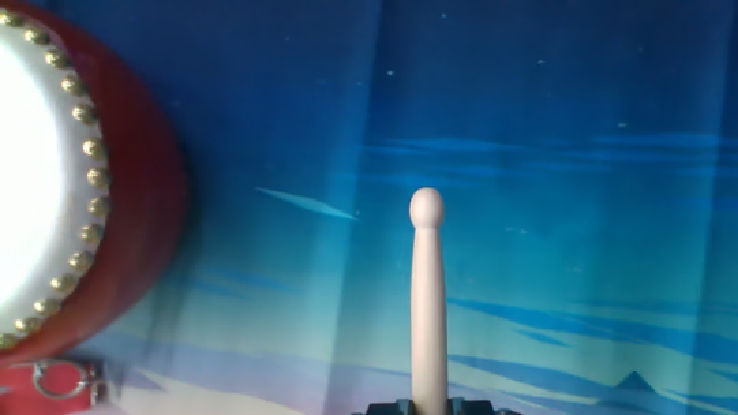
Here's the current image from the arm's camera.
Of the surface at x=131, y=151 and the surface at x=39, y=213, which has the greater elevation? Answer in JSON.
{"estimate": "surface at x=39, y=213"}
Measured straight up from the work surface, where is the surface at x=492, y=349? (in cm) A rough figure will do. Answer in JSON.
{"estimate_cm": 0}
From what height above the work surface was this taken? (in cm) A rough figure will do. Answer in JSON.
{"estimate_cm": 38}
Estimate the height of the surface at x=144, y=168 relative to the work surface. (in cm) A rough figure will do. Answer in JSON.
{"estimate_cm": 7}
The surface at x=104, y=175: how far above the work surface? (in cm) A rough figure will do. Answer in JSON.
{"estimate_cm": 10}
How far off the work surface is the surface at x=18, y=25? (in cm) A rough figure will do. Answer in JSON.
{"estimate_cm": 11}
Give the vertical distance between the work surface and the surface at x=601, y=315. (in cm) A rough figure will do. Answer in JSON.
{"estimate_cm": 0}
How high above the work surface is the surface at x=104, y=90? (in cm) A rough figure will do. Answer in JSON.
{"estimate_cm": 9}
